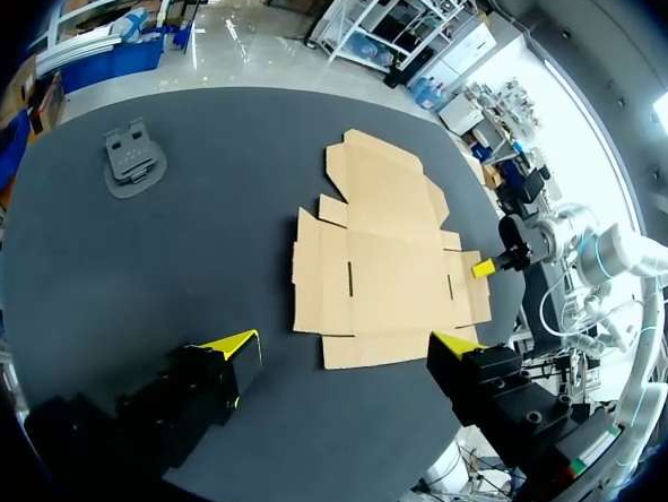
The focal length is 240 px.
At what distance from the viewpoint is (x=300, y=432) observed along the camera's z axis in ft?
0.614

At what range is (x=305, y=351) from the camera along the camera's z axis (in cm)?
22.7

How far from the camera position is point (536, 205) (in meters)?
2.770

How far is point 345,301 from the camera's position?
270 mm

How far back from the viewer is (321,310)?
25.1 cm

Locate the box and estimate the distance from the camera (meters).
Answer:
(381,252), 0.327 meters

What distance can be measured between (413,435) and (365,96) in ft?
9.032

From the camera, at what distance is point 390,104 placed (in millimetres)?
2422

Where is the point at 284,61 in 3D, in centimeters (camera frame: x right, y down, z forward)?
(-51.7, -187.9, 178.7)

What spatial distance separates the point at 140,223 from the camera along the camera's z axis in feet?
0.609

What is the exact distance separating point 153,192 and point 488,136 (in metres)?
4.582

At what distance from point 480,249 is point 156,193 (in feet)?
2.069

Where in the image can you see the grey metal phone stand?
(132, 162)

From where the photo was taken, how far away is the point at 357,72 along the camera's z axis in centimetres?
242.1

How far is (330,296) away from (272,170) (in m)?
0.176

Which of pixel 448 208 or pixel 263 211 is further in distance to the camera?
pixel 448 208

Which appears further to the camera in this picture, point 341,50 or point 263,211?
point 341,50

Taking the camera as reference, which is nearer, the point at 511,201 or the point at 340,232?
the point at 340,232

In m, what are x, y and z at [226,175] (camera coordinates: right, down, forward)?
(-0.129, -0.090, 0.256)
